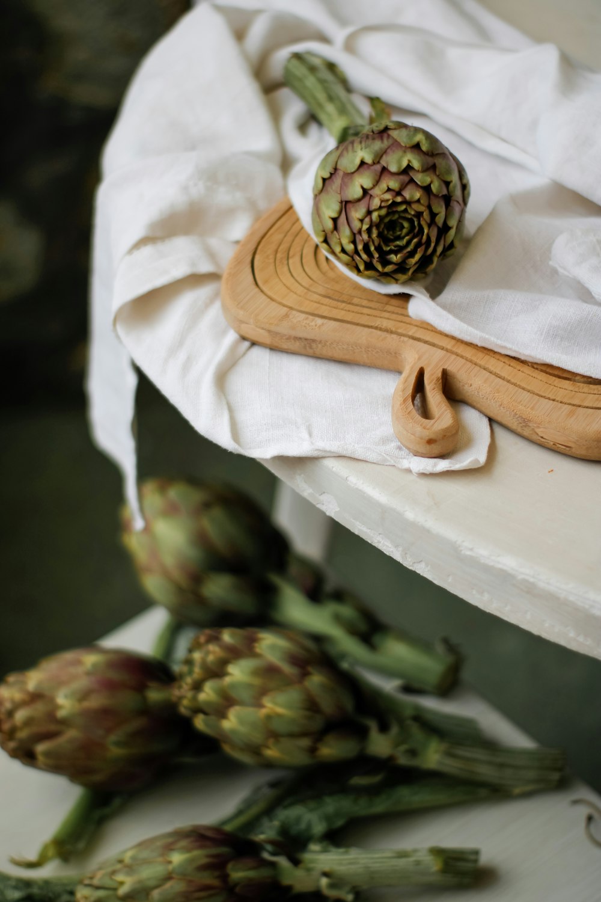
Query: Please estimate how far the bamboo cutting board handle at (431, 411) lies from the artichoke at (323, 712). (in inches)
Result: 8.1
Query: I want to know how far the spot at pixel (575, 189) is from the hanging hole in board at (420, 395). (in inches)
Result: 6.0
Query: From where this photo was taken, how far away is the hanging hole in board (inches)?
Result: 24.0
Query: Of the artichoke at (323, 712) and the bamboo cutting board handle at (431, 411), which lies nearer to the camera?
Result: bamboo cutting board handle
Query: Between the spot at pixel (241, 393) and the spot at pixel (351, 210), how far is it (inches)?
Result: 4.1
